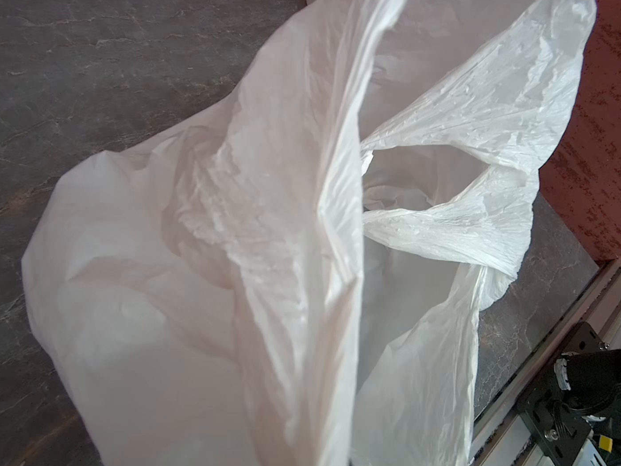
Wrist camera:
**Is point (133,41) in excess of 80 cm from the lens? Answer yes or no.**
No.

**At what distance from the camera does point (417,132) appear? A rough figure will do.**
Approx. 13 cm.

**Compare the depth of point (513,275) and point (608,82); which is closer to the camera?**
Point (513,275).

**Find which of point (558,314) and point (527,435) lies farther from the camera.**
Point (558,314).

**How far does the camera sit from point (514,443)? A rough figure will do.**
Approx. 33 cm.

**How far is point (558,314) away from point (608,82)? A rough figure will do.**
Approx. 38 cm.

